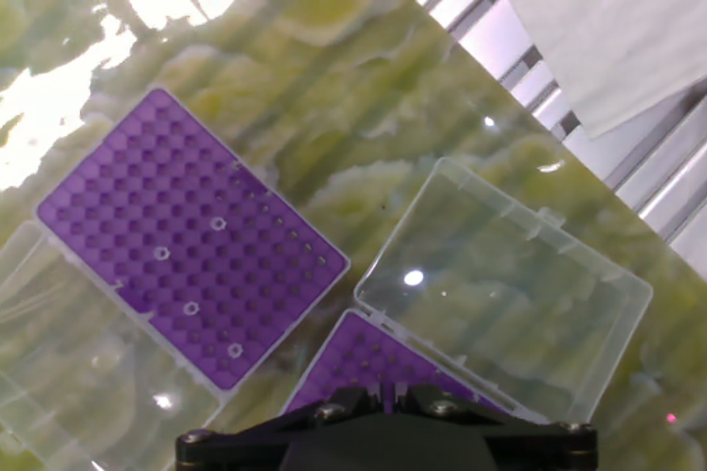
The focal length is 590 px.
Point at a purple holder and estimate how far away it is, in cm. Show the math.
Location: (203, 249)
Endpoints: (94, 151), (289, 331)
Size in pixels = √((289 − 94)² + (331 − 151)²) = 265 px
Real size ≈ 12.0 cm
Depth = focal length × real size / size in pixels = 590 × 12.0 / 265 = 26.7 cm
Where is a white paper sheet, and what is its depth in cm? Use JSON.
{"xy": [627, 50], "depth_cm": 32.8}
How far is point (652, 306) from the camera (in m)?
0.319
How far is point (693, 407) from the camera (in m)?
0.317
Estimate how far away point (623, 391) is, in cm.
31.6
